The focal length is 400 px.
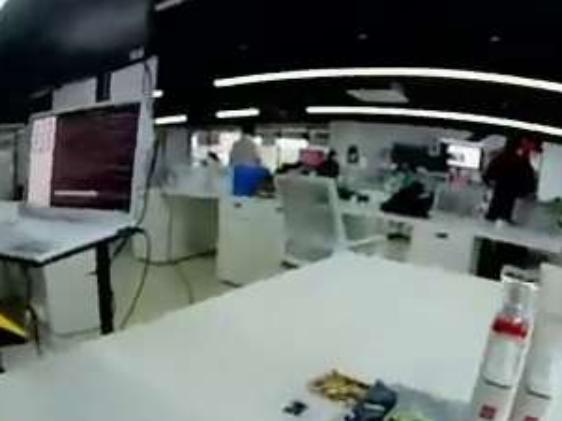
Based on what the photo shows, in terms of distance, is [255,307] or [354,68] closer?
[255,307]

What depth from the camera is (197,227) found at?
3947mm

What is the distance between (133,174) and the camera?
707 mm

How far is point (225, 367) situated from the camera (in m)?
0.462

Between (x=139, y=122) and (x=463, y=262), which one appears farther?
(x=463, y=262)

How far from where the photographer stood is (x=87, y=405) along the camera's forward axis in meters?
0.345

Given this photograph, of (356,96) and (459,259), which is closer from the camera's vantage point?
(459,259)

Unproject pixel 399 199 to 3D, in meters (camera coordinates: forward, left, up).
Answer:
(2.761, -0.848, 0.099)

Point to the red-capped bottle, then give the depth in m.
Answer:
[499,347], 0.308 m

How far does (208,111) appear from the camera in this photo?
577.7cm

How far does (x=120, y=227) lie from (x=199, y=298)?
227.6 centimetres

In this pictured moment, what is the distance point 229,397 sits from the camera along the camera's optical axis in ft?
1.291

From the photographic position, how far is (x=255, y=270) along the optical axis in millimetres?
2994

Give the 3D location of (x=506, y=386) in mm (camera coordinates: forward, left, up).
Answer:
(287, -206, -146)

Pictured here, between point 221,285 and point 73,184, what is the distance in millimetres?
2502

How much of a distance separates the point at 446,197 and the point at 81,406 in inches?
133.78

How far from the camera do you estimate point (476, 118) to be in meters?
5.231

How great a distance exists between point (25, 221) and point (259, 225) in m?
2.259
